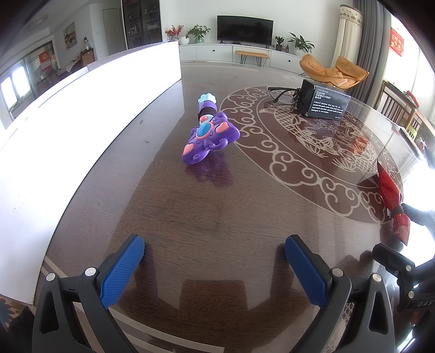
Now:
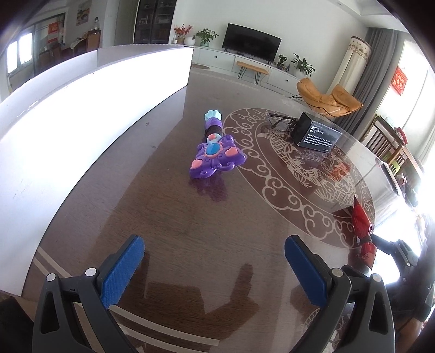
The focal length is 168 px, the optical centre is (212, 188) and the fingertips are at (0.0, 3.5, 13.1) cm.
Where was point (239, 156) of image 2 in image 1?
[231, 131]
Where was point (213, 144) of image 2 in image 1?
[204, 125]
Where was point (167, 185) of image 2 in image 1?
[160, 177]
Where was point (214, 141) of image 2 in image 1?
[205, 122]
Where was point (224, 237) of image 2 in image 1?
[226, 224]
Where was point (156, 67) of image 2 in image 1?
[141, 64]
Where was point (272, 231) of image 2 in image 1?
[284, 211]
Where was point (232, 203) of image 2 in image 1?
[234, 185]
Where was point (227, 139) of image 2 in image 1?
[219, 117]
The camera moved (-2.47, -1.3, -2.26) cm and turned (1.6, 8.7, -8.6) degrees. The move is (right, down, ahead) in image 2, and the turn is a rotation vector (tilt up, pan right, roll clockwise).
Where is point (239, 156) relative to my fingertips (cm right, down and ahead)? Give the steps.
Same point in image 1: (231, 131)
Lens distortion: small
Corrected for the turn = (231, 131) rotated by (-1.6, -8.7, 8.6) degrees = (213, 138)
Parallax in x = 213 − 239 = -26 px
Pixels from centre = 213 − 212 = 1 px
Depth = (focal length × move right − pixels from centre × move ahead) / parallax = (168 × (-2.47) − 1 × (-2.26)) / (-26) = (-414.96 − (-2.26)) / (-26) = -412.7 / (-26) = 15.9 cm
Right of the camera = (x − centre x) × depth / focal length = (239 − 212) × 15.9 / 168 = 2.6 cm
Down from the camera = (y − centre y) × depth / focal length = (156 − 188) × 15.9 / 168 = -3.0 cm
Offset = (right, down, depth) − fingertips = (2.6, -3.0, 15.9) − (0.0, 3.5, 13.1) = (2.6, -6.5, 2.8) cm
Between the fingers? no
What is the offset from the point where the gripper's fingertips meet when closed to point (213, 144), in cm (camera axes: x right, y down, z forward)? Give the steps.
Same point in image 1: (204, 125)
Lens distortion: small
Corrected for the turn = (204, 125) rotated by (-1.6, -8.7, 8.6) degrees = (188, 127)
Parallax in x = 188 − 213 = -25 px
Pixels from centre = 188 − 212 = -24 px
Depth = (focal length × move right − pixels from centre × move ahead) / parallax = (168 × (-2.47) − (-24) × (-2.26)) / (-25) = (-414.96 − 54.24) / (-25) = -469.2 / (-25) = 18.8 cm
Right of the camera = (x − centre x) × depth / focal length = (213 − 212) × 18.8 / 168 = 0.1 cm
Down from the camera = (y − centre y) × depth / focal length = (144 − 188) × 18.8 / 168 = -4.9 cm
Offset = (right, down, depth) − fingertips = (0.1, -4.9, 18.8) − (0.0, 3.5, 13.1) = (0.1, -8.4, 5.7) cm
Between the fingers? no
